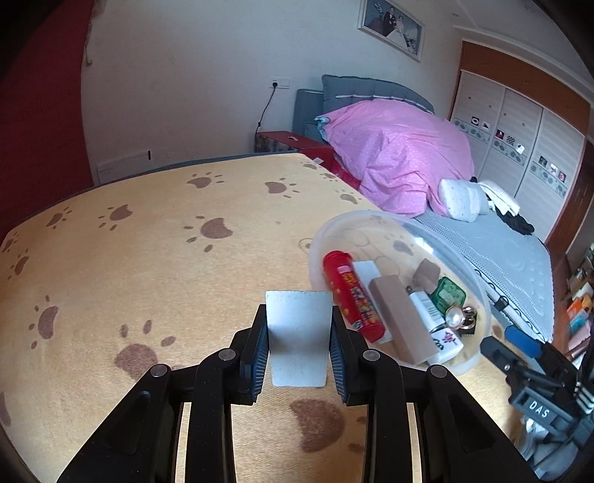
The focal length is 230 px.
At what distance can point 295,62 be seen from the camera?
1262 mm

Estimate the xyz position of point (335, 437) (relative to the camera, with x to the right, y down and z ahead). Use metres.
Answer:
(0.027, 0.132, 0.122)

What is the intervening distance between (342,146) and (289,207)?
1197 mm

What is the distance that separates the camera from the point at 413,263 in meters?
0.28

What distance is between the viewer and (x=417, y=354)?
0.494ft

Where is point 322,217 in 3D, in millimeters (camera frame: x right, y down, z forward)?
(35, -50, 321)

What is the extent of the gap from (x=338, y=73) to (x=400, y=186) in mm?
1251

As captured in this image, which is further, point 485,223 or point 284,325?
point 485,223

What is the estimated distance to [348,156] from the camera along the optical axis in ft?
4.25

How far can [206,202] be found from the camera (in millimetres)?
307

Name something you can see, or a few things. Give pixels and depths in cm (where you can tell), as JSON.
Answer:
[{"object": "white block", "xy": [298, 336], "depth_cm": 10.1}, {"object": "clear bowl", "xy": [478, 286]}, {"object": "desk", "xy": [149, 260], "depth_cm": 21.2}]

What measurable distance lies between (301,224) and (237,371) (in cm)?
24.3

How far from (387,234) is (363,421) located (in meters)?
0.25

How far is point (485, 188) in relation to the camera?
4.881 ft

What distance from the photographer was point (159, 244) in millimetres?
232

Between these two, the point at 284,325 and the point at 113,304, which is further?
the point at 113,304

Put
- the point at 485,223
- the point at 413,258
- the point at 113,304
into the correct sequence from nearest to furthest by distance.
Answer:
the point at 113,304, the point at 413,258, the point at 485,223

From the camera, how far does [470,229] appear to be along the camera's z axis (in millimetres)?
1061
